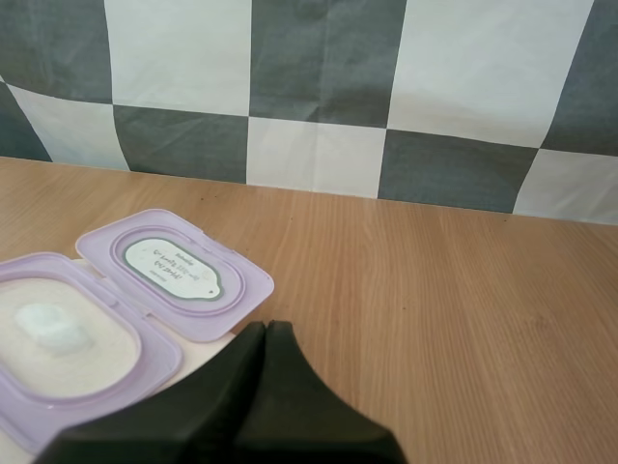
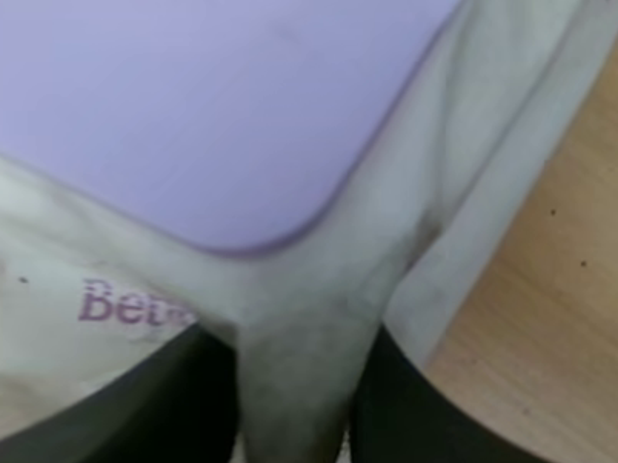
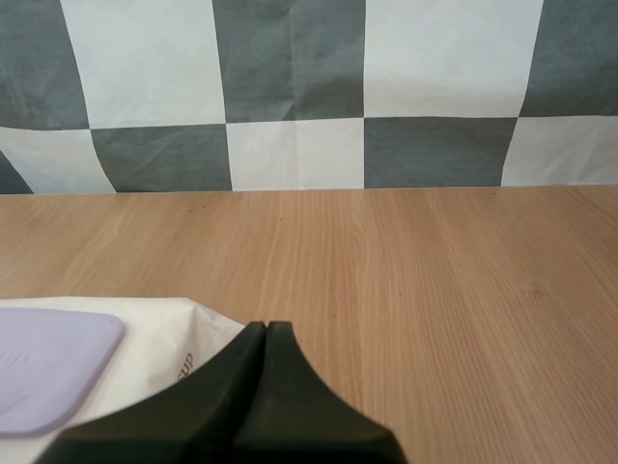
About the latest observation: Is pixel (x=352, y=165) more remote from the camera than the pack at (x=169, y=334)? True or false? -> true
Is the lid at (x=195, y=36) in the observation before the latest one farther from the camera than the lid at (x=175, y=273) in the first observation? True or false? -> false
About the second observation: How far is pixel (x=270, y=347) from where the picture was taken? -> roughly 94 mm
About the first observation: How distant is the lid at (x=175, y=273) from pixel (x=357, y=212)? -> roughly 238 mm
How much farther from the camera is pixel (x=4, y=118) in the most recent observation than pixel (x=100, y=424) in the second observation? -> 358 mm
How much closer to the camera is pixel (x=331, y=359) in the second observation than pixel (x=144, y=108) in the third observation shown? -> 318 mm
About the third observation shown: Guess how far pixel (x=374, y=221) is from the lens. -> roughly 380 mm
